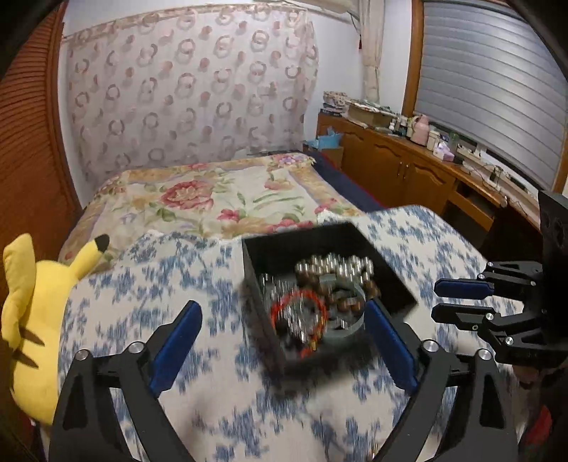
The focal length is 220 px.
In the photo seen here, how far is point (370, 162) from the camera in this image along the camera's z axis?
1543mm

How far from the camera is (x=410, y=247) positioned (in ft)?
1.010

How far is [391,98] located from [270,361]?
2.227 meters

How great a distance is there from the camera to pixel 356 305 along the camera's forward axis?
0.649 feet

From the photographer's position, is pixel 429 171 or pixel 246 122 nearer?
pixel 429 171

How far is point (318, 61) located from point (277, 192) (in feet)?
5.492

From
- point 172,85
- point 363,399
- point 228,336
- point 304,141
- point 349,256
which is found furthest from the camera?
point 304,141

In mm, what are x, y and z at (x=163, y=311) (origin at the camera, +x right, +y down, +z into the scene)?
(-127, 74, 197)

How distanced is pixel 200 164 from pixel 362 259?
1.227m

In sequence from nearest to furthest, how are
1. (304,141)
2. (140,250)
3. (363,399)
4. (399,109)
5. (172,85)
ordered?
1. (363,399)
2. (140,250)
3. (172,85)
4. (399,109)
5. (304,141)

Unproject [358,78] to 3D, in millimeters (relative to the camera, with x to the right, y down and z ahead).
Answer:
(763, -1681, 1689)

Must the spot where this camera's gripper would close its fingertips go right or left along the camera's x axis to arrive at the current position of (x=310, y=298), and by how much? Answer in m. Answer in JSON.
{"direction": "right", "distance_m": 0.024}

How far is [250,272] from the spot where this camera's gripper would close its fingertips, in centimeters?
6.6

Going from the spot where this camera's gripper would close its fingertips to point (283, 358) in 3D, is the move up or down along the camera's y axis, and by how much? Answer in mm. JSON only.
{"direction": "down", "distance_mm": 40}

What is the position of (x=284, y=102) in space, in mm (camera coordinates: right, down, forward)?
(3, -1292, 1729)

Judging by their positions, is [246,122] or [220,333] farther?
[246,122]

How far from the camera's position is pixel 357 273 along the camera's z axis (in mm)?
214

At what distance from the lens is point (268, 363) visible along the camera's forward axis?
0.563 ft

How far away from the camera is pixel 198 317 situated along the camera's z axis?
0.106 meters

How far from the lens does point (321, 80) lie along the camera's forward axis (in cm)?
172.8

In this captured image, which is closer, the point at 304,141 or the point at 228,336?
the point at 228,336

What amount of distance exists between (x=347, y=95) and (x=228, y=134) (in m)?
1.322

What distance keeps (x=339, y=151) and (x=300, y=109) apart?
588 millimetres

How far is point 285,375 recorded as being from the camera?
0.161 m

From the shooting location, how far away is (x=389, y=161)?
1.376m

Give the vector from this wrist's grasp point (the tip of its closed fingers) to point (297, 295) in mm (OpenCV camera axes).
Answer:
(12, 14, 64)

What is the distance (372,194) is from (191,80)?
69.46 inches
